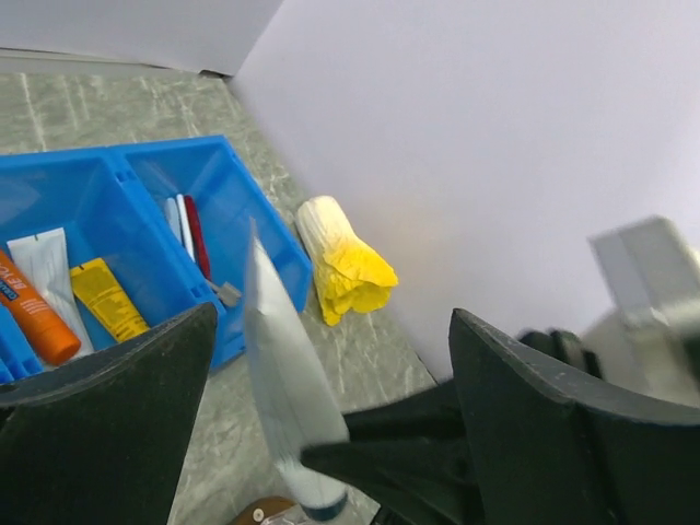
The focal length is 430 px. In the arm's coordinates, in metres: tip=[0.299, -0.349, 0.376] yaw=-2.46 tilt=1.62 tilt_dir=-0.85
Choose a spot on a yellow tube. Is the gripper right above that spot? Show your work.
Yellow tube: pixel (95, 287)
Spot straight below the gripper: (281, 352)
Offset right in the picture ≈ -0.062 m
Offset up in the picture ≈ 0.190 m
Picture right, in the arm's axes = (cos(yaw), sin(yaw)) = (cos(-2.46), sin(-2.46)) = (-0.777, -0.630)
Picture up, in the arm's axes = (-sin(yaw), cos(yaw)) = (0.630, -0.777)
Move = offset right * picture right + offset up * picture up = -0.062 * (-0.777, -0.630) + 0.190 * (0.630, -0.777) = (0.168, -0.109) m
Target = tip + move = (0.299, -0.349) + (0.168, -0.109) = (0.467, -0.458) m
Length of the move = sqrt(0.168^2 + (-0.109)^2) = 0.200 m
Lined up (within 0.02 m)? 0.200 >= 0.02, so no
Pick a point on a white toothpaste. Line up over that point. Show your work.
White toothpaste: pixel (300, 415)
Spot straight below the gripper: (281, 352)
Offset right in the picture ≈ 0.026 m
Offset up in the picture ≈ -0.011 m
Picture right, in the arm's axes = (cos(yaw), sin(yaw)) = (cos(-2.46), sin(-2.46)) = (-0.777, -0.630)
Picture up, in the arm's axes = (-sin(yaw), cos(yaw)) = (0.630, -0.777)
Move = offset right * picture right + offset up * picture up = 0.026 * (-0.777, -0.630) + (-0.011) * (0.630, -0.777) = (-0.027, -0.008) m
Target = tip + move = (0.299, -0.349) + (-0.027, -0.008) = (0.272, -0.357) m
Length of the move = sqrt((-0.027)^2 + (-0.008)^2) = 0.028 m
Lined up already (within 0.02 m)? 0.028 >= 0.02, so no
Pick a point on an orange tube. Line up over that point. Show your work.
Orange tube: pixel (49, 336)
Spot straight below the gripper: (281, 352)
Offset right in the picture ≈ -0.076 m
Offset up in the picture ≈ 0.104 m
Picture right, in the arm's axes = (cos(yaw), sin(yaw)) = (cos(-2.46), sin(-2.46)) = (-0.777, -0.630)
Picture up, in the arm's axes = (-sin(yaw), cos(yaw)) = (0.630, -0.777)
Move = offset right * picture right + offset up * picture up = -0.076 * (-0.777, -0.630) + 0.104 * (0.630, -0.777) = (0.125, -0.033) m
Target = tip + move = (0.299, -0.349) + (0.125, -0.033) = (0.424, -0.382) m
Length of the move = sqrt(0.125^2 + (-0.033)^2) = 0.129 m
Lined up already (within 0.02 m)? 0.129 >= 0.02, so no
